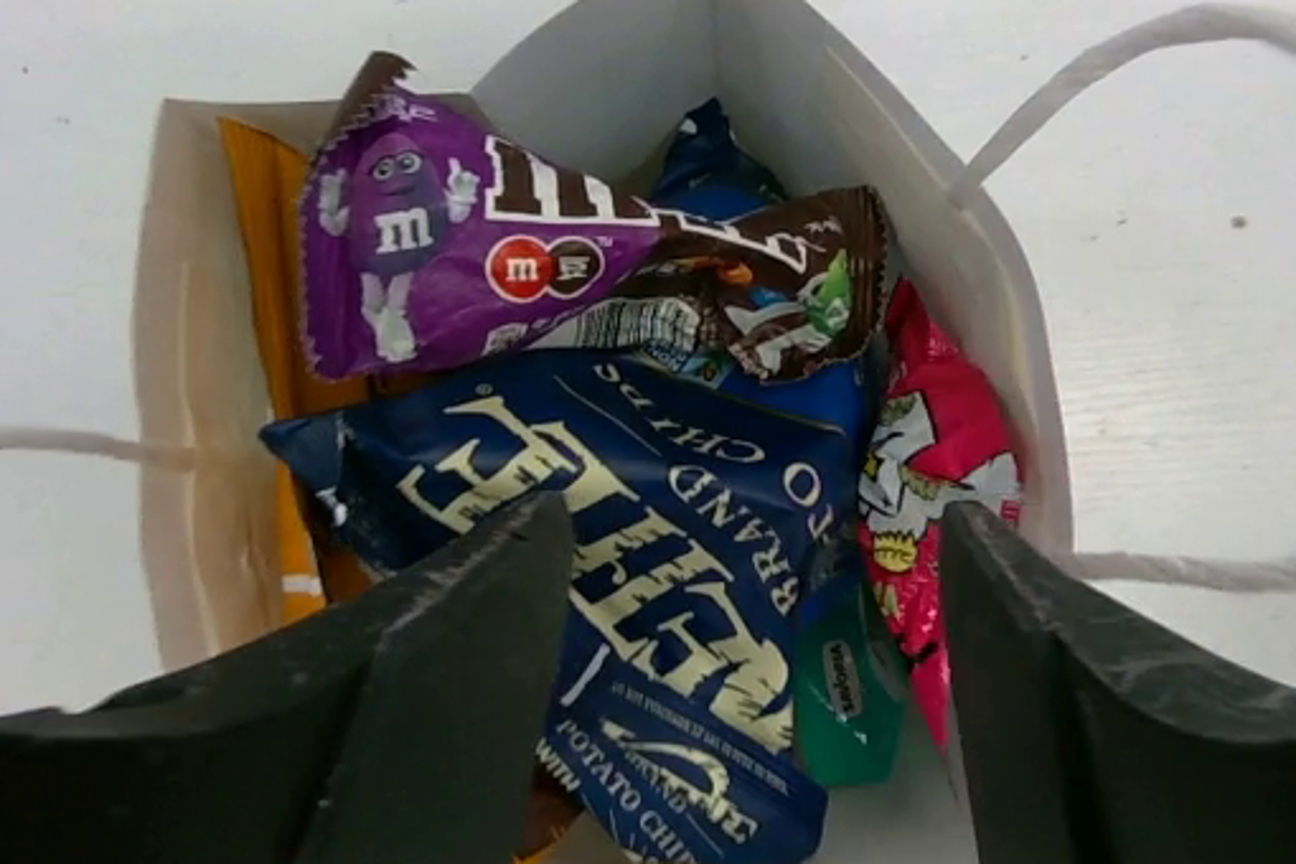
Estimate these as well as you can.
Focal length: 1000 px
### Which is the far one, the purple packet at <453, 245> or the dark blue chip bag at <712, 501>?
The dark blue chip bag

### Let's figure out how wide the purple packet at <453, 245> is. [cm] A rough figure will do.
Around 4 cm

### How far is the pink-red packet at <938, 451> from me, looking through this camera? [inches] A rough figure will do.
Around 8 in

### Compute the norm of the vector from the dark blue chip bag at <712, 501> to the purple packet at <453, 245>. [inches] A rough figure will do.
Around 3 in

